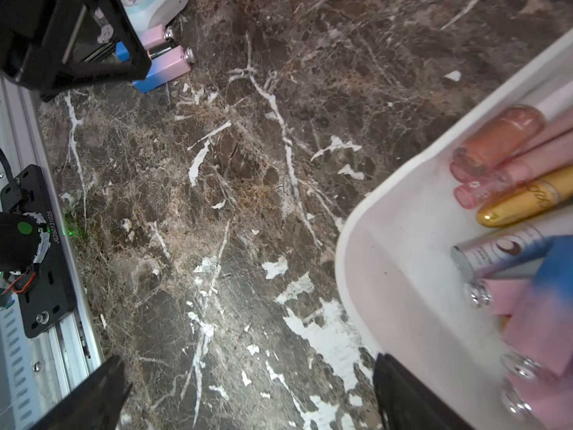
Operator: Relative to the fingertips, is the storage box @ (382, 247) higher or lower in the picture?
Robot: The storage box @ (382, 247) is higher in the picture.
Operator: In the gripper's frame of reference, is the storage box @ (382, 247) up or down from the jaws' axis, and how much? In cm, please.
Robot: The up/down move of the end effector in its own frame that lines it up with the storage box @ (382, 247) is 3.7 centimetres down.
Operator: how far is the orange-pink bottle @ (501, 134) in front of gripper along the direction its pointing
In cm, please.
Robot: Estimated 10.4 centimetres.
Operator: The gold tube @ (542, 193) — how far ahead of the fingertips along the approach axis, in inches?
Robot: Close to 3.6 inches.
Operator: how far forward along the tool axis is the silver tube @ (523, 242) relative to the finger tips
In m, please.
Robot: About 0.074 metres, forward only.
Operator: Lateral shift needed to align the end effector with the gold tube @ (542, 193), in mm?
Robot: Roughly 189 millimetres right.
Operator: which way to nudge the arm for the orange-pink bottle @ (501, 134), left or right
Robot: Hmm, right.
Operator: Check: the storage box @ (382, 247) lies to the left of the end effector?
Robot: no
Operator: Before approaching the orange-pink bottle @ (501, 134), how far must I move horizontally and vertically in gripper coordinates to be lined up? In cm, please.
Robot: Move the gripper 16.0 centimetres right and 4.8 centimetres up.
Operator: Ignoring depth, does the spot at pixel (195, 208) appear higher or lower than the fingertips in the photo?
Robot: In the photo, the spot at pixel (195, 208) appears higher than the fingertips.
